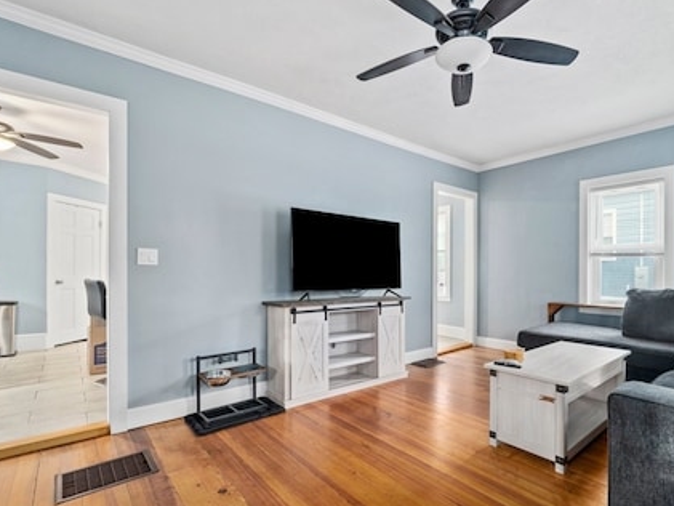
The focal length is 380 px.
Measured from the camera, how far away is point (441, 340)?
18.9ft

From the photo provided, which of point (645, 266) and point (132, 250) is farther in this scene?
point (645, 266)

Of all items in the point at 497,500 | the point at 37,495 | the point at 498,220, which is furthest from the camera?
the point at 498,220

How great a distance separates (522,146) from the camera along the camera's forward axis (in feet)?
14.5

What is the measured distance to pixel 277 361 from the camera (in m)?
3.24

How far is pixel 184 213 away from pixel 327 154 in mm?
1466

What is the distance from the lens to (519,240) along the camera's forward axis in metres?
4.72

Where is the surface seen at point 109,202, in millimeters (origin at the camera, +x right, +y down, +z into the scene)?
(-1458, -320, 2824)

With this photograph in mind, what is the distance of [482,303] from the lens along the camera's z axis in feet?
17.0

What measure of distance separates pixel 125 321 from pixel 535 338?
3.42 meters

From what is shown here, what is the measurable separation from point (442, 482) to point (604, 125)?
3.91 metres

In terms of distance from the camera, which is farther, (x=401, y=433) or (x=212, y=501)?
(x=401, y=433)

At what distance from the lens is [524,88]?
9.92 feet

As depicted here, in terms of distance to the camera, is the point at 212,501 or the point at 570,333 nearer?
the point at 212,501

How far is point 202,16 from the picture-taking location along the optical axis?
2548mm

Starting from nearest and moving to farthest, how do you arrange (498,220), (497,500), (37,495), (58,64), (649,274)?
(497,500) < (37,495) < (58,64) < (649,274) < (498,220)

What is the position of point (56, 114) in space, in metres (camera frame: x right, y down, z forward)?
(-2.60, -1.30, 4.20)

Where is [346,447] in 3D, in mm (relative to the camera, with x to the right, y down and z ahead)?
(86, 1234, 2331)

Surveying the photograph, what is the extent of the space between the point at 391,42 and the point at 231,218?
183 cm

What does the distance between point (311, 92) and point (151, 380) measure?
2.61 metres

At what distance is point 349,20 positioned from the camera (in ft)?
7.93

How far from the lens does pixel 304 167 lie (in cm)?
372

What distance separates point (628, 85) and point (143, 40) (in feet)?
12.2
